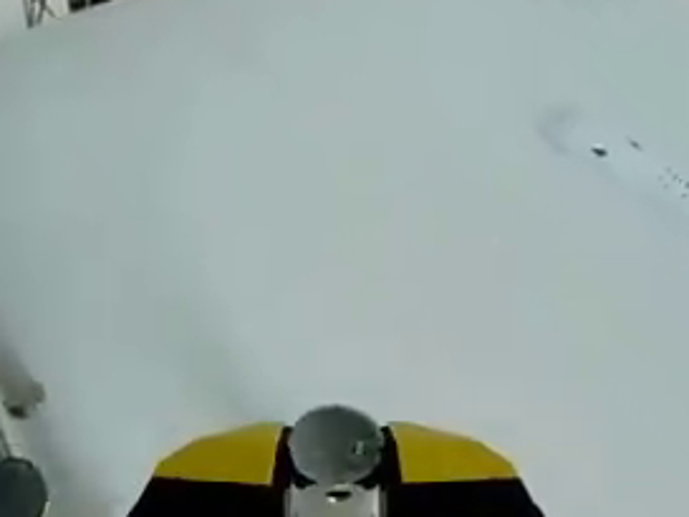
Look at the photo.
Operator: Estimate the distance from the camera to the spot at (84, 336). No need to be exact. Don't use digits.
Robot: Twenty centimetres.
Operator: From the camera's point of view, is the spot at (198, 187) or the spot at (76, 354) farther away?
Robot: The spot at (198, 187).
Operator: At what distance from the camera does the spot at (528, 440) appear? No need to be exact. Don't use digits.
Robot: Eighteen centimetres.
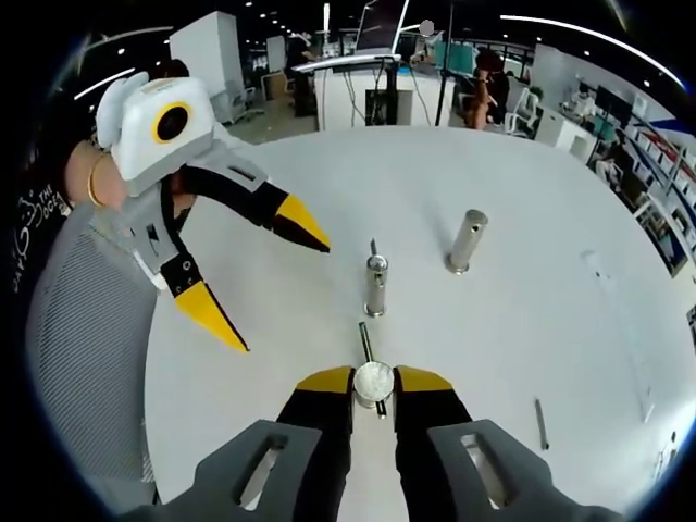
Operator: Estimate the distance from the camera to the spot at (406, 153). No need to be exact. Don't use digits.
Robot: Thirty-seven centimetres.
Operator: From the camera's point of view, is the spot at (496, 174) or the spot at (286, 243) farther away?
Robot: The spot at (496, 174).
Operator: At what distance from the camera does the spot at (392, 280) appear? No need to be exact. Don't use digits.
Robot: Twenty-one centimetres.
